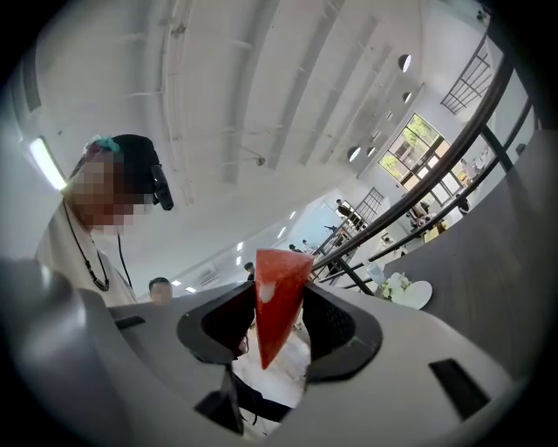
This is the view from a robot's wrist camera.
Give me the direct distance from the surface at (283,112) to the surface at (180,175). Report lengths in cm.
Looks like 264.4 centimeters.
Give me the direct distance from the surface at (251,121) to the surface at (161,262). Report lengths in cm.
Looks like 325.3 centimeters.
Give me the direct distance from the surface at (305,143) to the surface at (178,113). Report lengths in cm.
Looks like 372.3 centimeters.
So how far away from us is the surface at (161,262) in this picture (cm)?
Looks like 192.3 centimeters.
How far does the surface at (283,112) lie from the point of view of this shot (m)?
The depth is 2.638 meters.
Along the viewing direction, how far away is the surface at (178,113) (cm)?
It's 121.5 centimeters away.
